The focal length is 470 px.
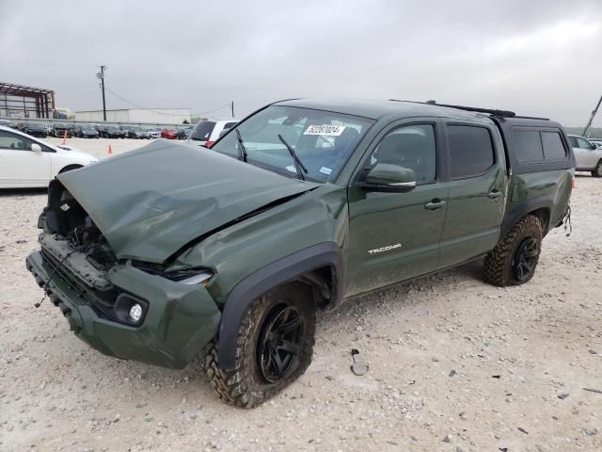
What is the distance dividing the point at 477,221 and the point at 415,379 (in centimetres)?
172

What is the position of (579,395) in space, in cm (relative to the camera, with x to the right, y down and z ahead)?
(191, 116, 320)

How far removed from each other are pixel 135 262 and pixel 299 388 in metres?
1.36

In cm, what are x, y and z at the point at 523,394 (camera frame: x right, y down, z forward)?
(151, 114, 317)

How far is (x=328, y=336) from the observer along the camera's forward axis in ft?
12.4

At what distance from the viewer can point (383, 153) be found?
11.3 feet

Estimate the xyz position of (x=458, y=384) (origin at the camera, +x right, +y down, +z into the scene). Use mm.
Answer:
(1091, 1098, 3240)

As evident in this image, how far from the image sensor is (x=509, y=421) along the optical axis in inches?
113

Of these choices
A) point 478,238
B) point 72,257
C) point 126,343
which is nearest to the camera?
point 126,343

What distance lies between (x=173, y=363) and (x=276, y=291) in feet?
2.31

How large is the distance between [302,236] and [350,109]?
4.67 ft

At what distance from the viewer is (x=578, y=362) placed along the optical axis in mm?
3658

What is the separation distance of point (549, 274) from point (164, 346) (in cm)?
505

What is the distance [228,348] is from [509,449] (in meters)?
1.68

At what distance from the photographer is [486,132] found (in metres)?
4.48

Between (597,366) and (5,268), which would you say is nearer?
(597,366)

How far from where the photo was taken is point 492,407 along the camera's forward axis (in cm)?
300

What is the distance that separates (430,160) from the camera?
383cm

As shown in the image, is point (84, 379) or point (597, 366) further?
point (597, 366)

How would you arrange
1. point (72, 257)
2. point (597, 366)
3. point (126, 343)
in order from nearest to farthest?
point (126, 343) < point (72, 257) < point (597, 366)

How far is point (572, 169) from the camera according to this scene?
225 inches

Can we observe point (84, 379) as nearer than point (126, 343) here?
No

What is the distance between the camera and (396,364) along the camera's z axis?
3.44 m
